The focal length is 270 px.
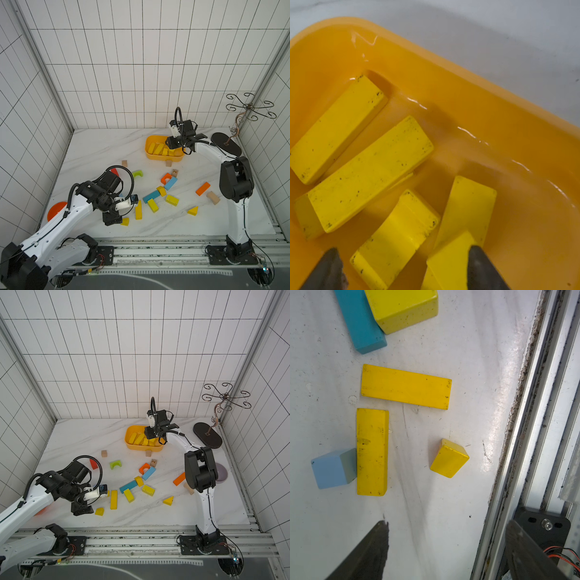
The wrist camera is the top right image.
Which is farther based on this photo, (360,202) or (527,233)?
(527,233)

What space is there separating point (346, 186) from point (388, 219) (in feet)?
0.121

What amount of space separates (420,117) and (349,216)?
0.290ft

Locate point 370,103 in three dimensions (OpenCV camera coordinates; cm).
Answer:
(-5.3, -3.1, 21.4)

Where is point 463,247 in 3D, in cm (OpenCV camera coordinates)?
(1.5, 5.3, 16.7)

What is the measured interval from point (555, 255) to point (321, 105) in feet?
0.669

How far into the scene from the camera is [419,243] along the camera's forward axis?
19.4 cm

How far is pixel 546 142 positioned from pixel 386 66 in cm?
12.1

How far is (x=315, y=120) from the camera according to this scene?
224 millimetres

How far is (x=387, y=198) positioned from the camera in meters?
0.216

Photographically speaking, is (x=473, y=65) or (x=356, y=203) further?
(x=473, y=65)

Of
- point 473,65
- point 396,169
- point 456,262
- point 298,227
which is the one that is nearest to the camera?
point 456,262

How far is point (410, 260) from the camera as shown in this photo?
0.639 feet

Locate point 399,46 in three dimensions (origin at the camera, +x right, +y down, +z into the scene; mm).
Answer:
(-24, -60, 171)

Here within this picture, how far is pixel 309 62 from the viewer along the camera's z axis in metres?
0.192

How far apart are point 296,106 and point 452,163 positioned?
130mm

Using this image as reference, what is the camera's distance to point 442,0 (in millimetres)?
248

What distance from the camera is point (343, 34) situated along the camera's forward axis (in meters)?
0.183

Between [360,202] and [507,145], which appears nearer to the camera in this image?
[360,202]

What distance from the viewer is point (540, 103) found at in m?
0.227

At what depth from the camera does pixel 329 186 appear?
0.617 feet

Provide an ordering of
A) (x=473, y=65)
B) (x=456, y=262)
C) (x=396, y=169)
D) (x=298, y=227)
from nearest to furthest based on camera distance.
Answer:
1. (x=456, y=262)
2. (x=396, y=169)
3. (x=298, y=227)
4. (x=473, y=65)

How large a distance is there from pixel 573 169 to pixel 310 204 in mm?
178
